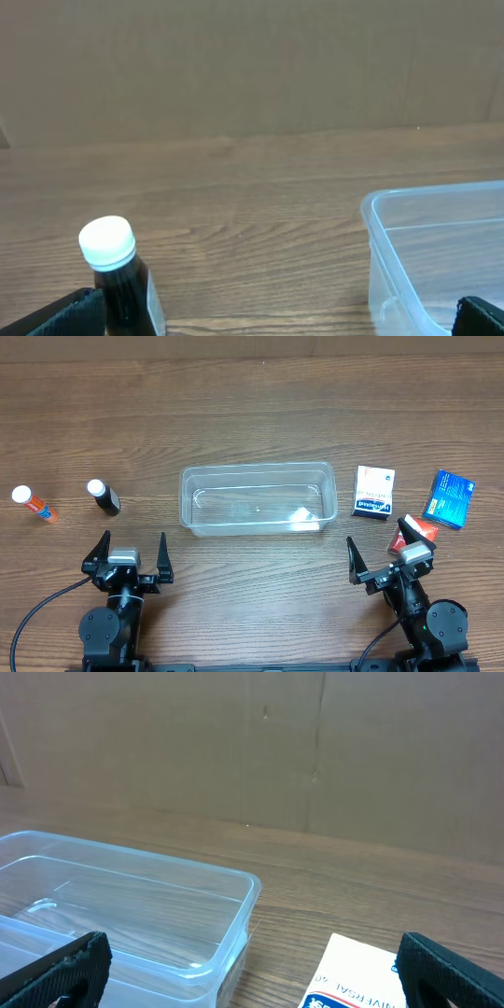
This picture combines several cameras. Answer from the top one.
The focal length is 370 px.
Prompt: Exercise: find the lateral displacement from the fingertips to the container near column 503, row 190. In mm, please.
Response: right: 171 millimetres

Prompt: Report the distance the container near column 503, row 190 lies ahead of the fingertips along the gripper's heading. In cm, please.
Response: 17.4 centimetres

